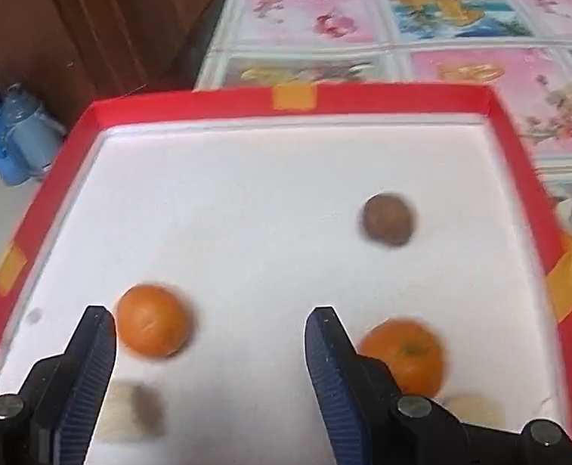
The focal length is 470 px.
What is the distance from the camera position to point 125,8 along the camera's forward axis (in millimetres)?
1340

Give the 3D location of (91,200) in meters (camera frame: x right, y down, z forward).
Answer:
(-0.116, -0.018, 0.261)

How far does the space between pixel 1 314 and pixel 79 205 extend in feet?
0.29

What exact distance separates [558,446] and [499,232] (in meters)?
0.17

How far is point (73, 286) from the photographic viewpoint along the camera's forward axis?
0.22 meters

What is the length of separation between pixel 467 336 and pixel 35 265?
21.7 cm

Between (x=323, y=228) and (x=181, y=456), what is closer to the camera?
(x=181, y=456)

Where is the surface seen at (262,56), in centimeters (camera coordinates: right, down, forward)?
(-1.6, -14.3, 36.0)

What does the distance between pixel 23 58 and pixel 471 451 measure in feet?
5.55

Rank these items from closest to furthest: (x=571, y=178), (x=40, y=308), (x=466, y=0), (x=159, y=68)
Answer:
(x=40, y=308), (x=571, y=178), (x=466, y=0), (x=159, y=68)

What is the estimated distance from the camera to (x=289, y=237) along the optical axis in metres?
0.23

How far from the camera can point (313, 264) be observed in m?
0.22

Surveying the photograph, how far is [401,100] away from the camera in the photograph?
271 mm

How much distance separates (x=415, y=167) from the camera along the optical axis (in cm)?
25.6

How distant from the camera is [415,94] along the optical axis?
26.7cm

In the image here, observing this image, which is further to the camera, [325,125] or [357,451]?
[325,125]

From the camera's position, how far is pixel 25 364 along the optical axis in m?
0.19

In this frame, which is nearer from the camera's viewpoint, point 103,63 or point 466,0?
point 466,0

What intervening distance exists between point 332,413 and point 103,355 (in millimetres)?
57

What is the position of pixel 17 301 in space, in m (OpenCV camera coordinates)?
(-0.135, 0.038, 0.208)

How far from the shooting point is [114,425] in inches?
6.08

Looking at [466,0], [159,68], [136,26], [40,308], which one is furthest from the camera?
[159,68]

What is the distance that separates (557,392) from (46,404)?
18.8 centimetres
